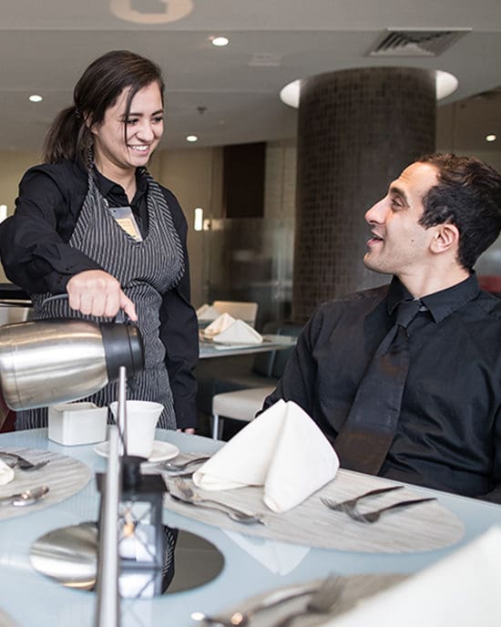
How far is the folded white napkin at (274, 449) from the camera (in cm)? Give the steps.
Opposite edges: (200, 489), (297, 405)
Physical size ≈ 18.4 cm
Size in the image = sqrt((297 - 200)^2 + (489 - 405)^2) = 128 px
Focal length ≈ 700 px
Depth = focal length * physical size / size in the image = 700 * 18.4 / 128 = 100.6 cm
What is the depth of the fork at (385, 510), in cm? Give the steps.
Opposite edges: (348, 515), (435, 500)
Physical size ≈ 11.3 cm
Size in the image = sqrt((435 - 348)^2 + (515 - 500)^2) = 88 px
Depth = focal length * physical size / size in the image = 700 * 11.3 / 88 = 89.9 cm
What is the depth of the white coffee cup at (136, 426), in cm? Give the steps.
Opposite edges: (142, 400), (142, 457)
Physical size ≈ 9.2 cm
Size in the image = 457 - 400 = 57 px
Depth = focal length * physical size / size in the image = 700 * 9.2 / 57 = 113.0 cm
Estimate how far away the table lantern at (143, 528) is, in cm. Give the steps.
Opposite edges: (139, 459), (138, 598)
Physical size ≈ 14.0 cm
Size in the image = sqrt((139 - 138)^2 + (598 - 459)^2) = 139 px
Depth = focal length * physical size / size in the image = 700 * 14.0 / 139 = 70.5 cm
